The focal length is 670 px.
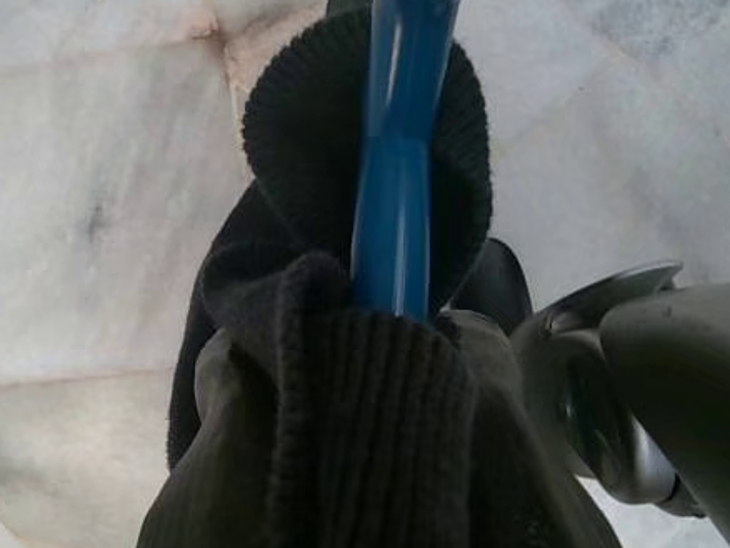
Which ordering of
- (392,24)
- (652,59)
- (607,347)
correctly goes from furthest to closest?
(652,59) → (607,347) → (392,24)

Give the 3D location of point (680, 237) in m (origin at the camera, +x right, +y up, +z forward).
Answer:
(0.278, 0.031, 0.624)

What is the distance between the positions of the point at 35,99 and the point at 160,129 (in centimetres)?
13.4

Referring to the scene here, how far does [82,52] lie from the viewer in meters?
0.642

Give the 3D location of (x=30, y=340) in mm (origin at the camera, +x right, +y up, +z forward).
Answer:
(-341, -68, 647)

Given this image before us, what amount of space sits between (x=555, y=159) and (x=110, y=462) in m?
0.519

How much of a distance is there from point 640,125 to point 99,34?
51.0 centimetres

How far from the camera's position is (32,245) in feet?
2.121

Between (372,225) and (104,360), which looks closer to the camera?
(372,225)

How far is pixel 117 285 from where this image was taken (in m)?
0.643

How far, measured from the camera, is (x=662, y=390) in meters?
0.239

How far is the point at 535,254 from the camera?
2.058ft

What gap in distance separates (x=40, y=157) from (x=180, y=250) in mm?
172

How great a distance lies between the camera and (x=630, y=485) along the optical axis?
0.286 m

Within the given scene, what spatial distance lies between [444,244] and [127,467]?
0.647 metres

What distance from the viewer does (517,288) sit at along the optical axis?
2.017ft

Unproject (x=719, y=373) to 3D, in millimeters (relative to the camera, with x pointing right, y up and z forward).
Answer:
(108, -31, 214)

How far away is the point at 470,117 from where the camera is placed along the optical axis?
0.268ft

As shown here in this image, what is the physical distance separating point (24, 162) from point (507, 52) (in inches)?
18.70

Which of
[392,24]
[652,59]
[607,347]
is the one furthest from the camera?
[652,59]

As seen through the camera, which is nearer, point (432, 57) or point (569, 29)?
point (432, 57)

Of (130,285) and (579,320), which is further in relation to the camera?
(130,285)

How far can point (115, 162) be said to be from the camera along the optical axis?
25.22 inches
